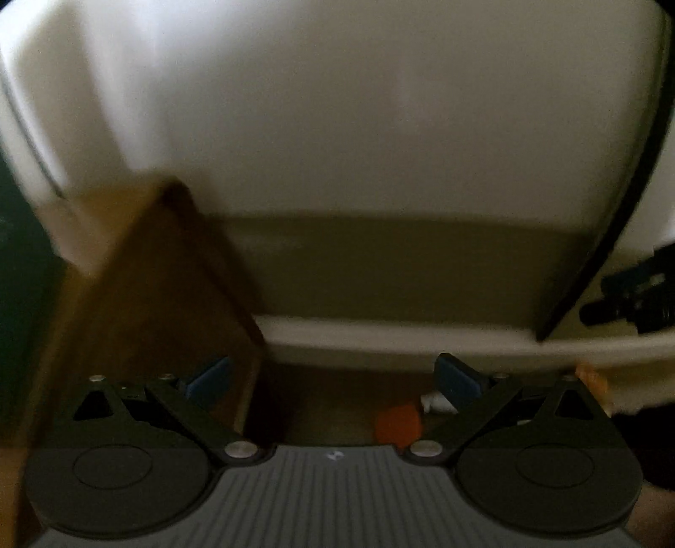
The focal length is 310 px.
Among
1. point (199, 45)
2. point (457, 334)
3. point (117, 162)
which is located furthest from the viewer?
point (457, 334)

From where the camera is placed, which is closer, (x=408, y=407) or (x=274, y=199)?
(x=274, y=199)

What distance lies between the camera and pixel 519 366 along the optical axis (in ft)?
1.87

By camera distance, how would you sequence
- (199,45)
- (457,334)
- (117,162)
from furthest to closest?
1. (457,334)
2. (117,162)
3. (199,45)

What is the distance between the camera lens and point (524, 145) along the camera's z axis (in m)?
0.28

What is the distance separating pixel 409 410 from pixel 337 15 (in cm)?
64.7

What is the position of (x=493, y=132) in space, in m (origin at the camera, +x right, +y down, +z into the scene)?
(0.173, -0.158, 0.282)

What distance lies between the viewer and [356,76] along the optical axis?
25.2cm

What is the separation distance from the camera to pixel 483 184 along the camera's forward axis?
33.6 cm

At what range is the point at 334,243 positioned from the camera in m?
0.43

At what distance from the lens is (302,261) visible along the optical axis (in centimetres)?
47.1

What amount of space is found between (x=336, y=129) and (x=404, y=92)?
0.08 metres

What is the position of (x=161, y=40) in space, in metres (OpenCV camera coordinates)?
(-0.167, -0.233, 0.205)

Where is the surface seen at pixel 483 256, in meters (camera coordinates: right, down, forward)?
(0.221, -0.034, 0.428)

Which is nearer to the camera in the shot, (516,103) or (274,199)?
(516,103)

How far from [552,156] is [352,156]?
0.782ft

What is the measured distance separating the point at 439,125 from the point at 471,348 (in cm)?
42.1

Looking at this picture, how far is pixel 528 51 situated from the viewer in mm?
196

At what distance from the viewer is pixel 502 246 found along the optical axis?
1.342 feet

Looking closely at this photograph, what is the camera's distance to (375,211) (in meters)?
0.38

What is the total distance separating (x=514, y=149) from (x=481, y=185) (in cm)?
6.2

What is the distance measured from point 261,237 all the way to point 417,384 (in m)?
0.44

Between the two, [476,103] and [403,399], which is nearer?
[476,103]
